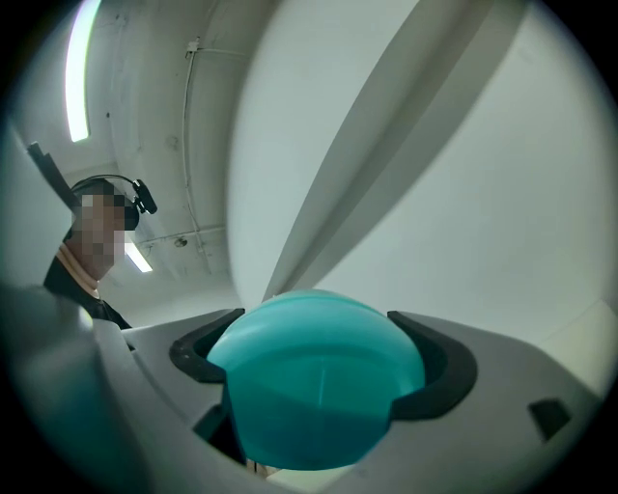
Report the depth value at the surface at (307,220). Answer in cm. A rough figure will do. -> 48 centimeters
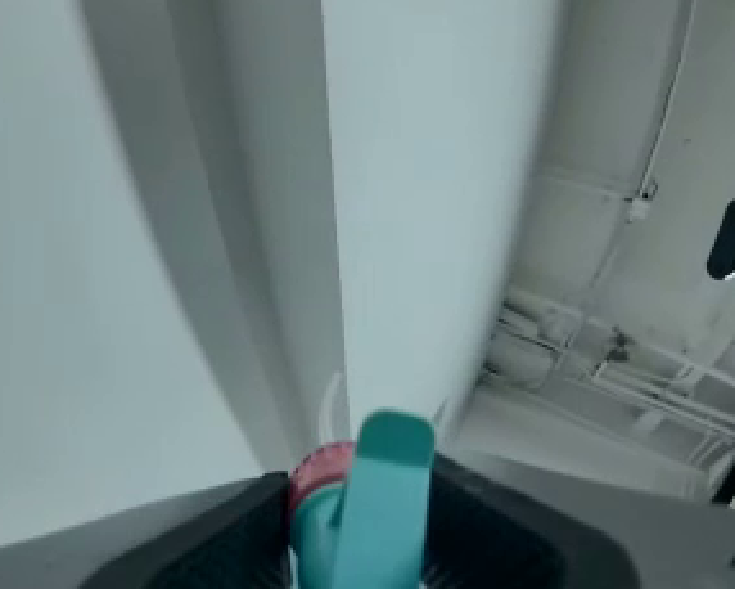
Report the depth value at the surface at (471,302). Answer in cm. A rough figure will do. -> 139 centimeters
